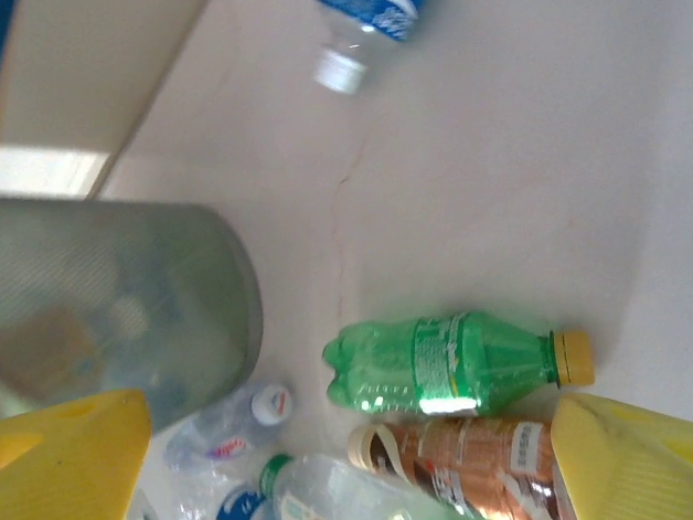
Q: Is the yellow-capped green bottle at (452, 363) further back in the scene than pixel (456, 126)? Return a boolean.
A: false
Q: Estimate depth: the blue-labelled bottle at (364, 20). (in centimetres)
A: approximately 25.6 cm
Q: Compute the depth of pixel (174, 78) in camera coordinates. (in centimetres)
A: approximately 45.3 cm
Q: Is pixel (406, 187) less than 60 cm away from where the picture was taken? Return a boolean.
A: true
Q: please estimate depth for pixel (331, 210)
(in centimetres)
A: approximately 35.1 cm
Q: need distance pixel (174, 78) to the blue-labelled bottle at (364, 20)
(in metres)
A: approximately 0.279 m
